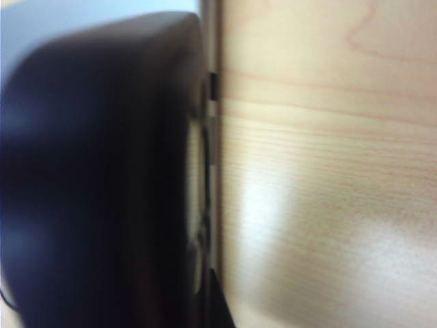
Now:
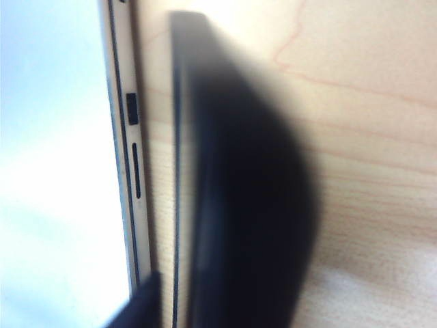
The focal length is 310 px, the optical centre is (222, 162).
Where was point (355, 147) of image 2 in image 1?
[421, 114]
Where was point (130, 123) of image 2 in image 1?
[211, 98]
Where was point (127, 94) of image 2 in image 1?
[211, 73]
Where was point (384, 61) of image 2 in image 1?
out of view
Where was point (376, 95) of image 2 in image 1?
out of view
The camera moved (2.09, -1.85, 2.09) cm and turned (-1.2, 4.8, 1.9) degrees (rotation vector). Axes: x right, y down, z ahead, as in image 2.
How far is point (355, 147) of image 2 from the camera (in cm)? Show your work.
In image 1: (421, 114)
Lens distortion: small
Without the rotation = (421, 114) rotated by (1.2, -4.8, -1.9) degrees = (385, 104)
Disparity in y = 104 - 147 = -43 px
Pixels from centre = 104 - 162 = -58 px
Depth = (focal length * move down - pixels from centre * move ahead) / disparity = (310 * (-1.85) - (-58) * 2.09) / (-43) = (-573.5 - (-121.22)) / (-43) = -452.28 / (-43) = 10.5 cm
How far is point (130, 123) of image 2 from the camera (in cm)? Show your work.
In image 1: (211, 98)
Lens distortion: small
Without the rotation = (211, 98) rotated by (1.2, -4.8, -1.9) degrees = (182, 92)
Disparity in x = 182 - 130 = 52 px
Pixels from centre = 182 - 222 = -40 px
Depth = (focal length * move right - pixels from centre * move ahead) / disparity = (310 * 2.09 - (-40) * 2.09) / 52 = (647.9 - (-83.6)) / 52 = 731.5 / 52 = 14.1 cm
